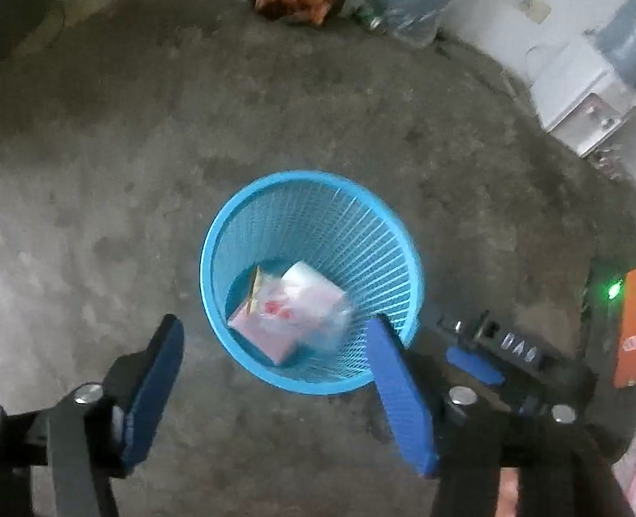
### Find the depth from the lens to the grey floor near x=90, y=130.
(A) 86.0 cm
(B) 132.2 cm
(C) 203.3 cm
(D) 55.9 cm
(D) 55.9 cm

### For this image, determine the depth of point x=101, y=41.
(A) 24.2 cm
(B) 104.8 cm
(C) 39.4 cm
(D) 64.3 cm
(D) 64.3 cm

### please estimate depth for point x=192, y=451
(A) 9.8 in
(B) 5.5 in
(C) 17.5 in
(C) 17.5 in

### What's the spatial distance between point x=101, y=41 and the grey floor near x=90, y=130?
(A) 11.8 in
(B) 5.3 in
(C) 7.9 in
(A) 11.8 in

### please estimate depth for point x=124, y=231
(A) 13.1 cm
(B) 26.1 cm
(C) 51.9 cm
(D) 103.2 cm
(C) 51.9 cm

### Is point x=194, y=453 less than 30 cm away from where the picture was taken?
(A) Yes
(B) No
(B) No

